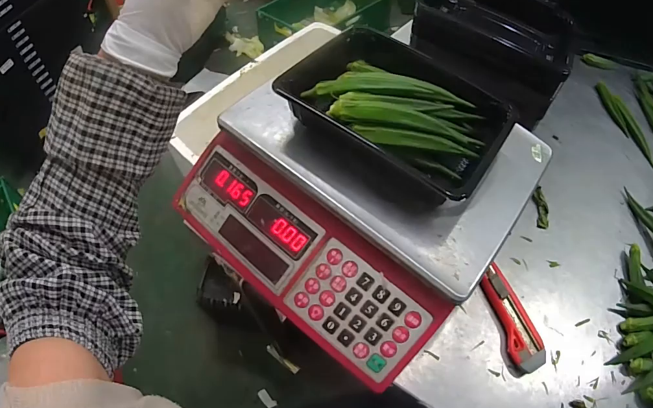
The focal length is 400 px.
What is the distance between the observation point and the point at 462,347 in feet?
1.235

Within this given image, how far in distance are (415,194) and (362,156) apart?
0.061 metres

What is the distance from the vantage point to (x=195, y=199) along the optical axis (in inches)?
16.33

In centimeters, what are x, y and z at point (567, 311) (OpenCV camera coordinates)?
(28.4, 12.4, 39.3)

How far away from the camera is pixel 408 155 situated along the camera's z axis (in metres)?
0.350

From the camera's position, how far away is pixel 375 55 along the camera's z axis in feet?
1.357

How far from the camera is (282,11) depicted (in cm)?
203.7

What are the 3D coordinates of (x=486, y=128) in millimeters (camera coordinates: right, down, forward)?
(168, -81, 391)

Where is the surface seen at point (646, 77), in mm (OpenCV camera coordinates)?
(726, -294, 650)

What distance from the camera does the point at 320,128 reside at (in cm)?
38.3

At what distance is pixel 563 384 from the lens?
34.7 cm

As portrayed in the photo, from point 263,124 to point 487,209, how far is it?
230 millimetres

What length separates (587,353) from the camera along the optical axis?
366 millimetres

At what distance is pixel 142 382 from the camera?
1095 mm

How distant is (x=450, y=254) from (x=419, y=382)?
14.3cm
